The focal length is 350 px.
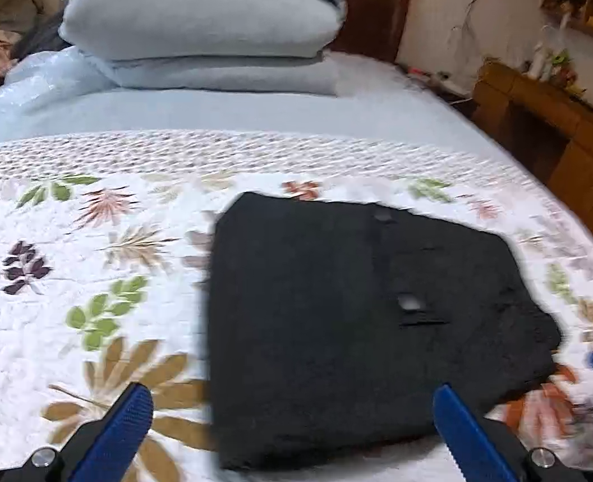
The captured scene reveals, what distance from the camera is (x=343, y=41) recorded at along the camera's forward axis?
5.475ft

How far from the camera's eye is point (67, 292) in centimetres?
28.3

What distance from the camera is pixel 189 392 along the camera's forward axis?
0.234m

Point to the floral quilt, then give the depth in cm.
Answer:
[11, 281], 27.1 cm

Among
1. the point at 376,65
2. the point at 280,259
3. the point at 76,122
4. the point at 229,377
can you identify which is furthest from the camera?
the point at 376,65

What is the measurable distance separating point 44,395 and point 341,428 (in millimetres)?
225

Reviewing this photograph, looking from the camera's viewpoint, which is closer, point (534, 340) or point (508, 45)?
point (534, 340)

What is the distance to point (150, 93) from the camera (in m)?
0.775

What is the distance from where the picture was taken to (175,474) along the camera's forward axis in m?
0.178

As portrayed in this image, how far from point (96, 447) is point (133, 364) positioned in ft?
0.649

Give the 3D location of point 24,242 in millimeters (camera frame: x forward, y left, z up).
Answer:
(320, 326, 12)

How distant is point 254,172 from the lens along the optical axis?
54.8cm

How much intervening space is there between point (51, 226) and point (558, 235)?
858 millimetres

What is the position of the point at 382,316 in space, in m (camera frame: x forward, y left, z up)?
(0.239, -0.062, -0.054)

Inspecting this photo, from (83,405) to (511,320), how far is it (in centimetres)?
35.3

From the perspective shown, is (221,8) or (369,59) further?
(369,59)

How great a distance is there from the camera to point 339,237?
282 mm

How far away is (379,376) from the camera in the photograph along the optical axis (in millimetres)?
196
